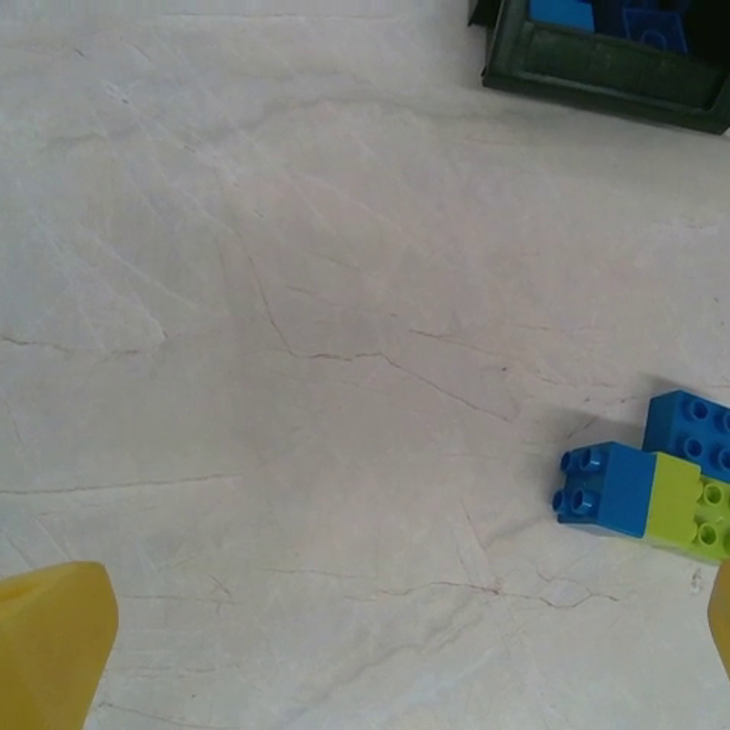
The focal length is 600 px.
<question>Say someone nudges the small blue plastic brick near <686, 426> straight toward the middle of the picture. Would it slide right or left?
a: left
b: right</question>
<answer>a: left</answer>
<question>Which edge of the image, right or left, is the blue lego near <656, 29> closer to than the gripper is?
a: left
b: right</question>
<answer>b: right</answer>
